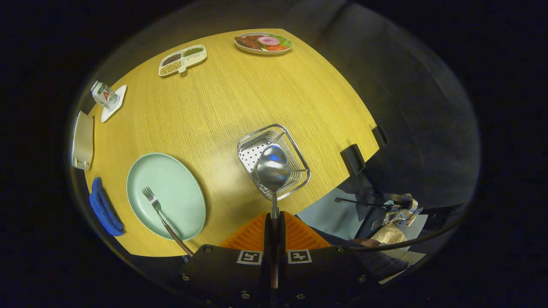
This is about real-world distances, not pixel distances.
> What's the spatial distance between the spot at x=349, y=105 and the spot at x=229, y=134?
About 15.1 inches.
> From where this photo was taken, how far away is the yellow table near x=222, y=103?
About 10.8 inches.
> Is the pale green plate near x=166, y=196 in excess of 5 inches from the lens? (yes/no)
Yes.
